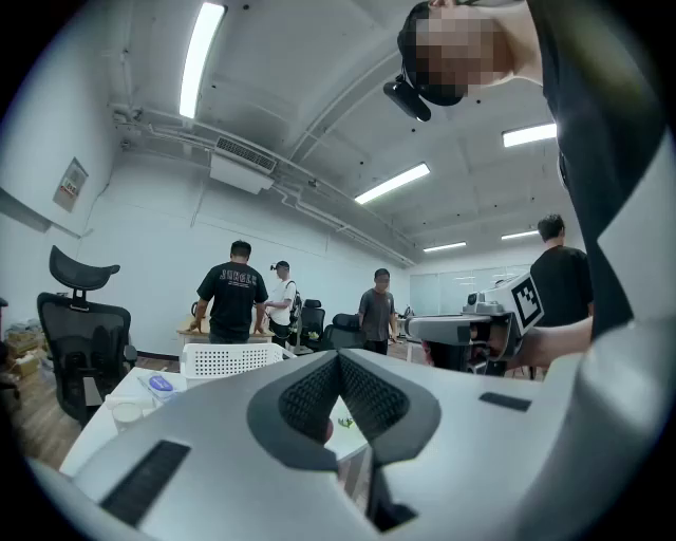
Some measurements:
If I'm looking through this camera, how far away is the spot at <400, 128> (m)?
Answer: It's about 1.815 metres away.
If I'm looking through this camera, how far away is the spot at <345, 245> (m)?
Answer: It's about 3.951 metres away.
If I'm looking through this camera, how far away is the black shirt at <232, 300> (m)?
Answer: It's about 1.113 metres away.
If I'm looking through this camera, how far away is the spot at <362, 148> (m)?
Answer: It's about 2.261 metres away.
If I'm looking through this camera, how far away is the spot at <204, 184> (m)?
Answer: It's about 1.965 metres away.
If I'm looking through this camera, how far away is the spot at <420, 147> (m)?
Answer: It's about 2.074 metres away.
